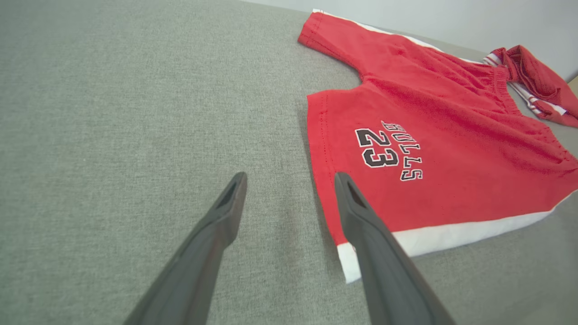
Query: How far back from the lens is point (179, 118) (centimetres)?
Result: 15.9 centimetres
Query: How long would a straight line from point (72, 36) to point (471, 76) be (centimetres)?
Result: 44.9 centimetres
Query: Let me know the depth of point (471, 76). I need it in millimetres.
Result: 274 millimetres
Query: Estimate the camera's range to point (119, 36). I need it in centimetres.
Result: 20.2 centimetres
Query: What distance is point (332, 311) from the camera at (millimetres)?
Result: 125 millimetres
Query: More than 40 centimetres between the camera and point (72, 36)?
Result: no
